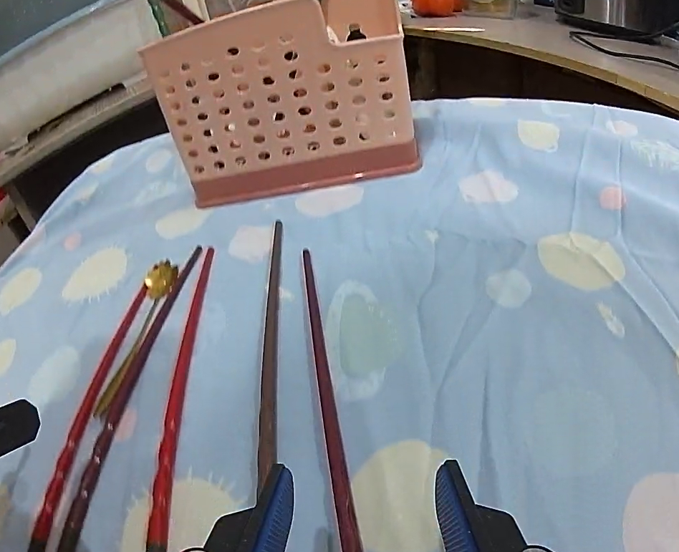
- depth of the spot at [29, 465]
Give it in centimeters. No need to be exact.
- I'd say 19 cm.
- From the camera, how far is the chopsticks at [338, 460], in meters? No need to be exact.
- Close to 0.17 m.
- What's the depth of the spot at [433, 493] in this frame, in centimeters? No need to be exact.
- 15 cm from the camera.
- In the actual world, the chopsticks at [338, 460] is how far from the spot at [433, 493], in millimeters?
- Somewhere around 41 mm.
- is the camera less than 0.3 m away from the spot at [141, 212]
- No.
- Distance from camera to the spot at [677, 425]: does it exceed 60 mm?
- Yes.
